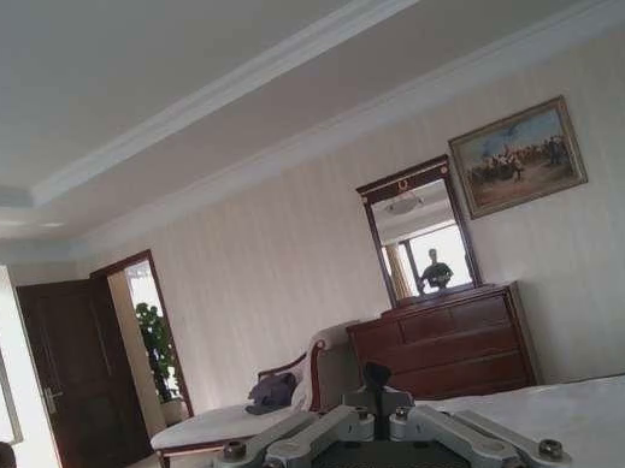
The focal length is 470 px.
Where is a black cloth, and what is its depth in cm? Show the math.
Pixel: (273, 391)
Edge pixels: (249, 399), (294, 388)
Apparent span = sqrt((294 - 249)^2 + (399 - 388)^2) = 46 px
Real span: about 37.9 cm
Distance = focal length * real span / apparent span = 470 * 37.9 / 46 = 387.2 cm
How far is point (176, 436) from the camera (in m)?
3.810
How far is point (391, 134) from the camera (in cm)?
362.7
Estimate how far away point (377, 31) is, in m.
2.680
